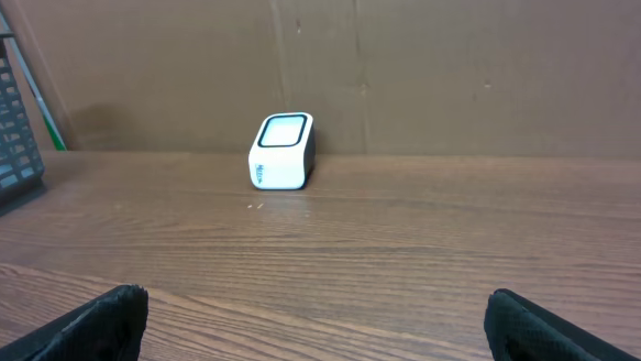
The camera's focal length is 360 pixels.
From this vantage point, how far off is the spot at 235,30?
a. 0.64 m
b. 0.08 m
c. 0.32 m
d. 0.16 m
Answer: a
Range to the spot at 88,4?
a. 1.30 m
b. 0.72 m
c. 0.40 m
Answer: b
How far is the spot at 324,211 away from the spot at 344,102?
a. 0.23 m
b. 0.06 m
c. 0.11 m
Answer: a
